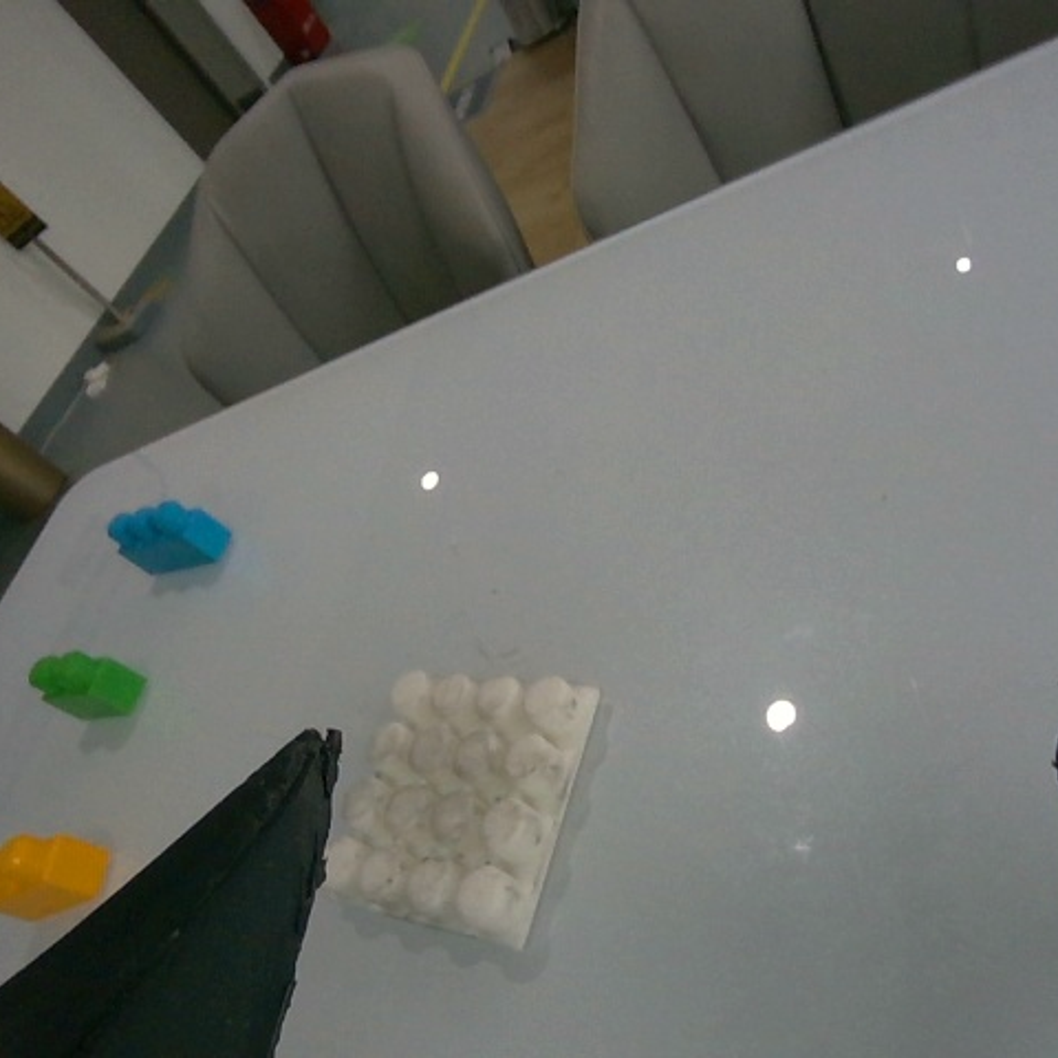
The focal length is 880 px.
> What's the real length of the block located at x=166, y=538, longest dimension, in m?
Somewhere around 0.091 m.
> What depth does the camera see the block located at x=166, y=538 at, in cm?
71.8 cm or so.
